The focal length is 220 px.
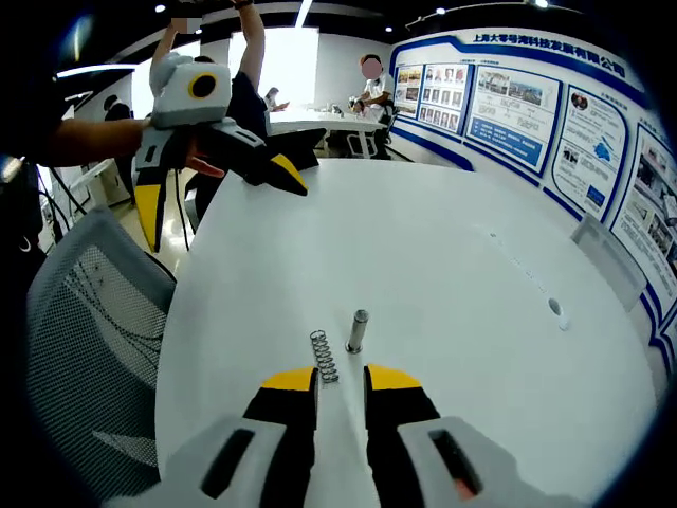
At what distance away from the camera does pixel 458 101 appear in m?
2.06

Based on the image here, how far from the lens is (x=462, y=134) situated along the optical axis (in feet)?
7.28

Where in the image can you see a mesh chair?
(86, 348)

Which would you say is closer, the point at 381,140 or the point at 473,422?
the point at 473,422

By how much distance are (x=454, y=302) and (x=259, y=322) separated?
243 millimetres

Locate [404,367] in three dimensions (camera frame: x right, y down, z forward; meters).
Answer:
(0.062, 0.105, 0.199)

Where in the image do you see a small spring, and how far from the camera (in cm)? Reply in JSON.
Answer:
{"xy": [324, 355], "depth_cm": 19.9}

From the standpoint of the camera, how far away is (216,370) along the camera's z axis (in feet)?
0.57

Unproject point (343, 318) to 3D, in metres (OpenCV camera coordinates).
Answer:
(0.001, 0.062, 0.241)

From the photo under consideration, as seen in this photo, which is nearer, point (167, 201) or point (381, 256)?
point (381, 256)

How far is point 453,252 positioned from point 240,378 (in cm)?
36.2

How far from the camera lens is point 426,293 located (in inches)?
10.90

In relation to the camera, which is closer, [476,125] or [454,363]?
[454,363]

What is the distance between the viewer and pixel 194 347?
18.8 cm

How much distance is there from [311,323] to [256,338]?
0.201 ft

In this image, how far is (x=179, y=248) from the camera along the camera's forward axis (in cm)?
146.9

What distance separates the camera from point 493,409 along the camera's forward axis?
0.510 feet

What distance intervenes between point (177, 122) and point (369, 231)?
322mm

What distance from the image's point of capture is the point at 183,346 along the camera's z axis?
18.5cm
